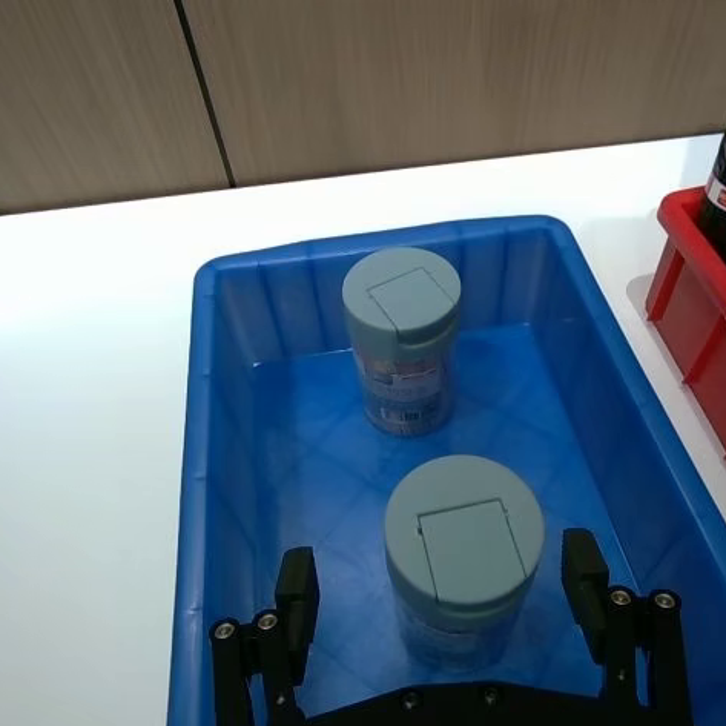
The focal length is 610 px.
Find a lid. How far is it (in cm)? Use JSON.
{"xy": [399, 290], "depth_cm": 23.9}
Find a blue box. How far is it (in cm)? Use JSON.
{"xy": [286, 467], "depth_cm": 28.1}
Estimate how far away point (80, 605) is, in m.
0.25
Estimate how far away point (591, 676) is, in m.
0.22
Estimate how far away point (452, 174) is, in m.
0.45
